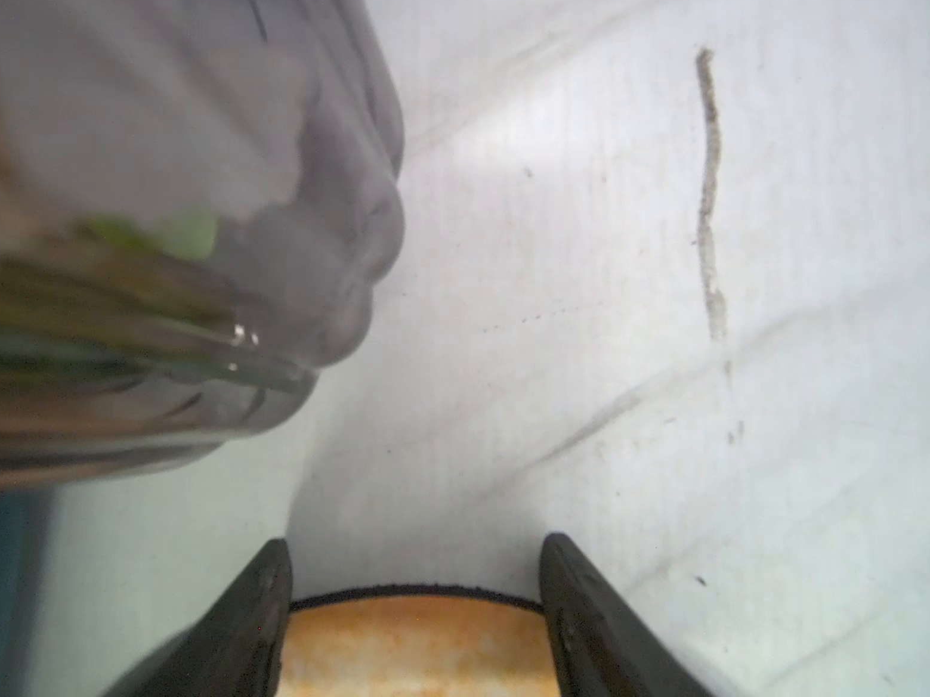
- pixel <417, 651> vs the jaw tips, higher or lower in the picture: Lower.
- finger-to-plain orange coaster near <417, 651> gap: 2.0 cm.
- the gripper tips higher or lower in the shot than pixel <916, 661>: Higher.
